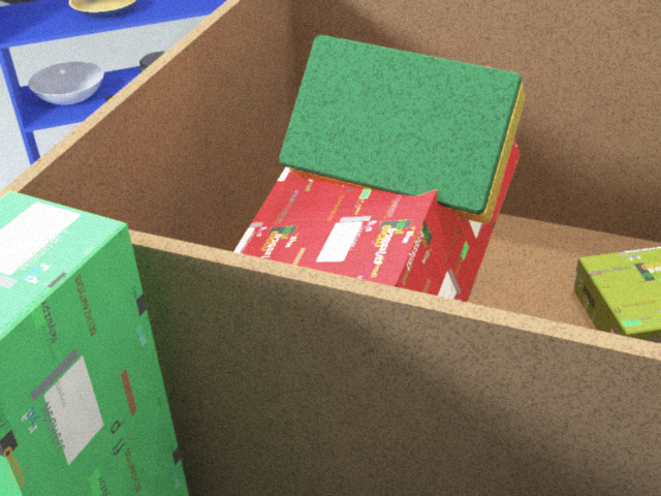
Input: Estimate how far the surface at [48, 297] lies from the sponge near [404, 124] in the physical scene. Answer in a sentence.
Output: My estimate is 19.4 cm.
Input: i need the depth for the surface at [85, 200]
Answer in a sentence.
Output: It's 39.2 cm away.
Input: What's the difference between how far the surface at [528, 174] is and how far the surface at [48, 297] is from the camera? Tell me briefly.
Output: Estimated 32.5 cm.
